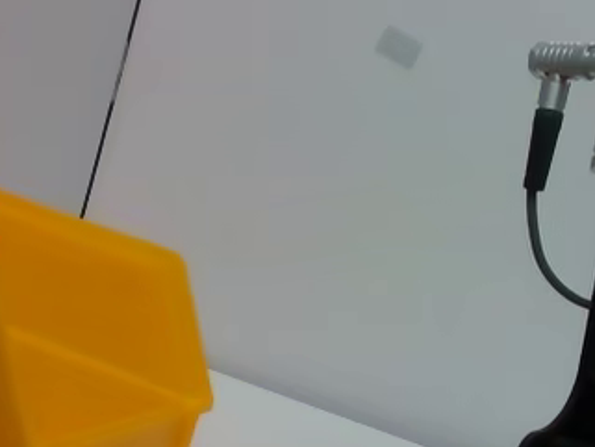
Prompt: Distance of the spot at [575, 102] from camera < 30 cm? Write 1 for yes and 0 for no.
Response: 0

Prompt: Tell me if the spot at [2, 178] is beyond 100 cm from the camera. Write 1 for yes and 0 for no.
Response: 0

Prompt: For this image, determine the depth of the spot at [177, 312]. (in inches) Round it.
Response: ~20 in.

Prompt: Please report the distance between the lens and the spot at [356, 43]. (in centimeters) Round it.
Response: ~81 cm.

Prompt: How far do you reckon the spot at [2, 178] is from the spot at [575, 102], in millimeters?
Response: ~386 mm.

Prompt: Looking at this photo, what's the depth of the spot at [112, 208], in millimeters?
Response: ~856 mm.

